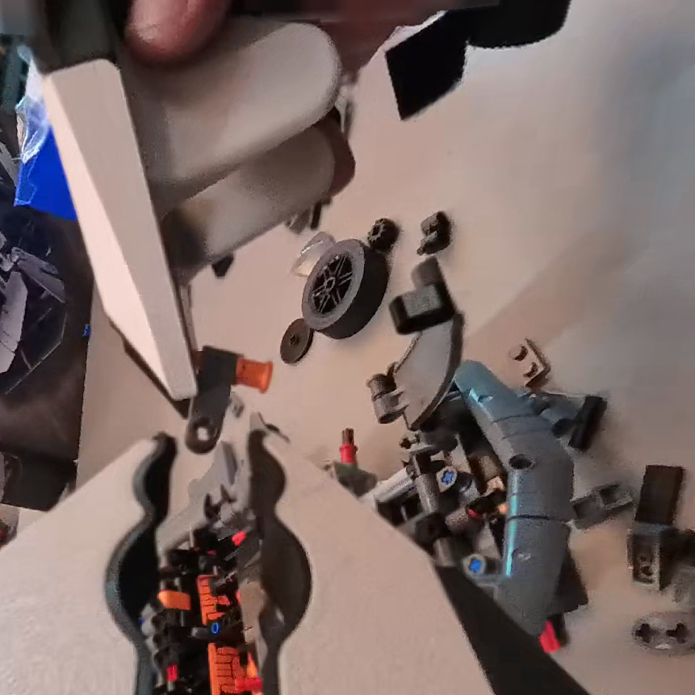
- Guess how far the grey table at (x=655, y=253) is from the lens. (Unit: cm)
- Roughly 22.4 cm from the viewpoint.
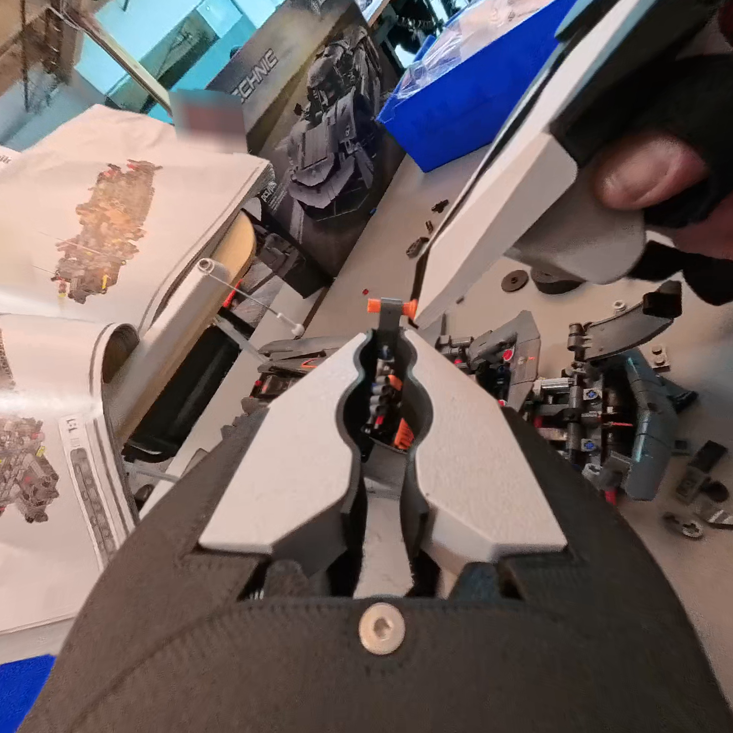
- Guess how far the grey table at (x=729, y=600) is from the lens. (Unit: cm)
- Roughly 14.3 cm from the viewpoint.
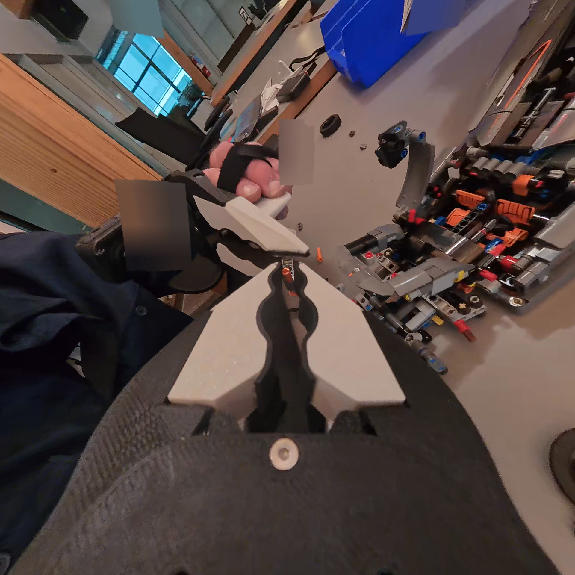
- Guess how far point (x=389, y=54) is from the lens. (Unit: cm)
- Roughly 41.9 cm from the viewpoint.
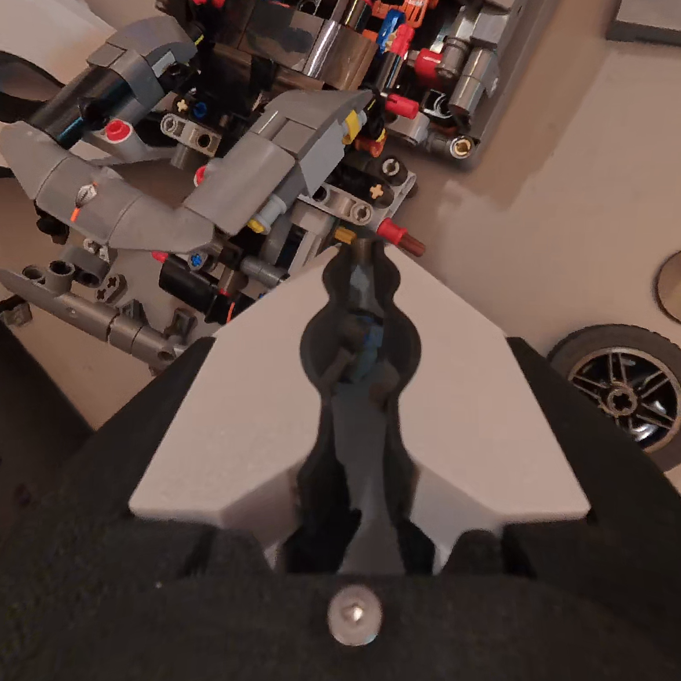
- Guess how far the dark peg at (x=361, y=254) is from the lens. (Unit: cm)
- Roughly 13.8 cm from the viewpoint.
